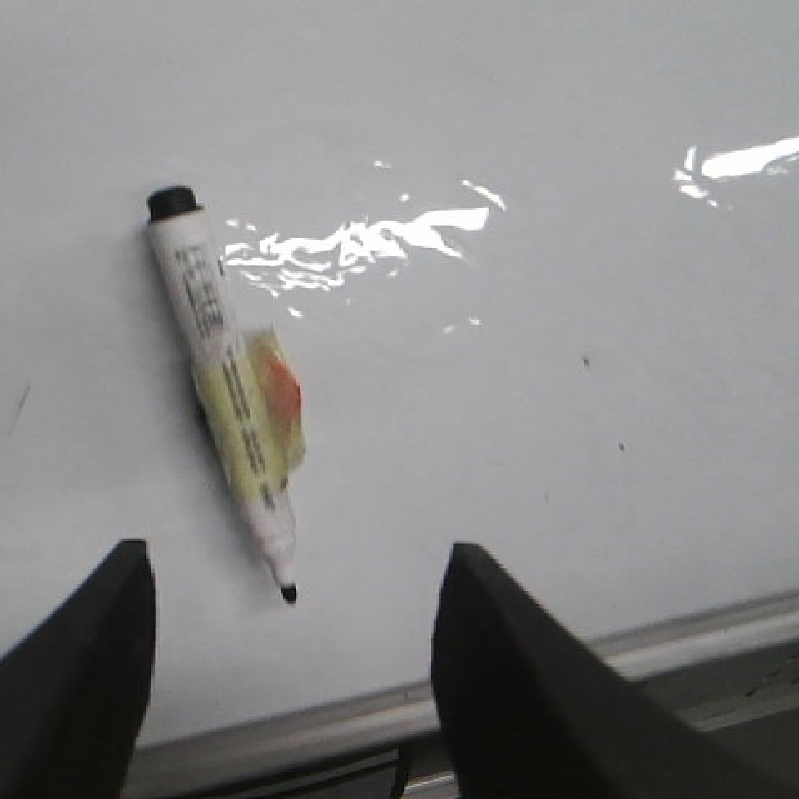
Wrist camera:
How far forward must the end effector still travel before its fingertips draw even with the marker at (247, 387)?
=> 4.3 in
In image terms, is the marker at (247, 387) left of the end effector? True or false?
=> True
